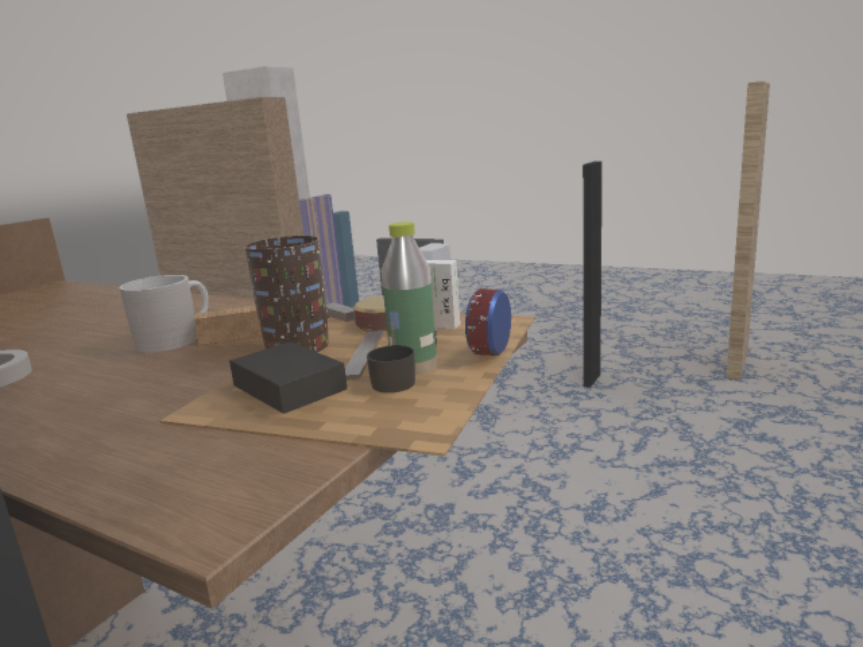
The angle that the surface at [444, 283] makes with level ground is 89 deg.
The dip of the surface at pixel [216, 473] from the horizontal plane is 0 deg.
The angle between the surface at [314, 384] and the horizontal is 90 deg.
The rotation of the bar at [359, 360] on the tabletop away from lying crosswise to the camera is 84 deg.
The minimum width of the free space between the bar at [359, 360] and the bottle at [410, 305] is 3.3 cm.
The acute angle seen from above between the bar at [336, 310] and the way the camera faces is 40 deg.
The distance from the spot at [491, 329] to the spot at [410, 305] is 10.4 cm.
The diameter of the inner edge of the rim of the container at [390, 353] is 5.2 cm.
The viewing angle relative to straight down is 73 deg.
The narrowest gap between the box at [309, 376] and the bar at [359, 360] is 1.3 cm.
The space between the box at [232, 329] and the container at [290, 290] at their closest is 5.2 cm.
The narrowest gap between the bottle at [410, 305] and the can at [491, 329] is 3.8 cm.
